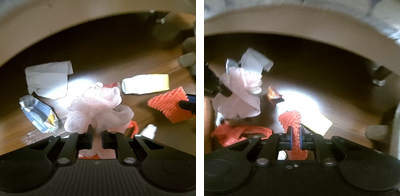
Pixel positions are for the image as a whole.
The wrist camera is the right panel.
What's the range from the camera to the red plastic bag @ (x=238, y=134)? Give it in centimetres.
approx. 27.3 centimeters

What's the range from the camera to the small red snack wrapper @ (x=273, y=96)? Give it in centimetres.
approx. 32.4 centimeters

What's the range from the camera to the spot at (x=216, y=133)? Give it in centimetres.
approx. 27.0 centimeters

What's the range from the camera to the spot at (x=269, y=37)? Give it in centimetres.
approx. 41.8 centimeters

What's the range from the camera to the spot at (x=367, y=125)? Give it in centimetres.
approx. 33.0 centimeters

